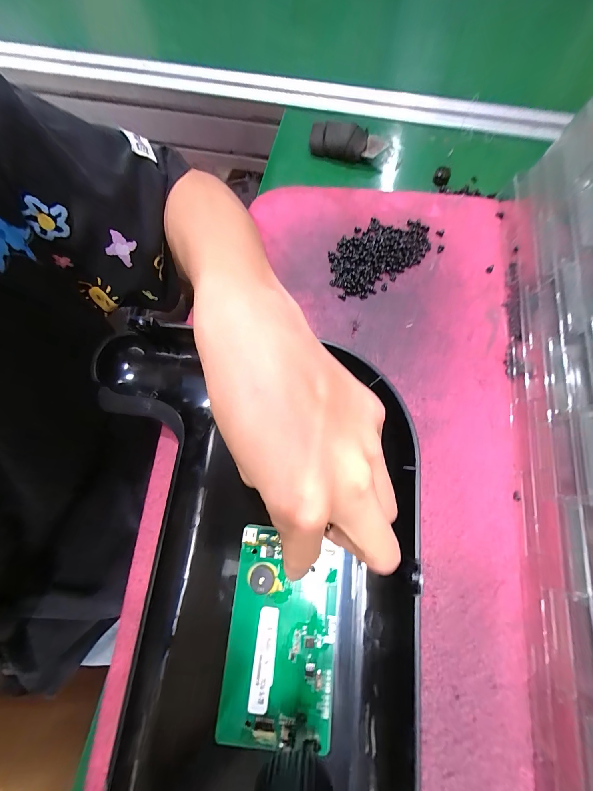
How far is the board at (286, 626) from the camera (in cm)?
17.5
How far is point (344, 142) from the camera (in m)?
0.28
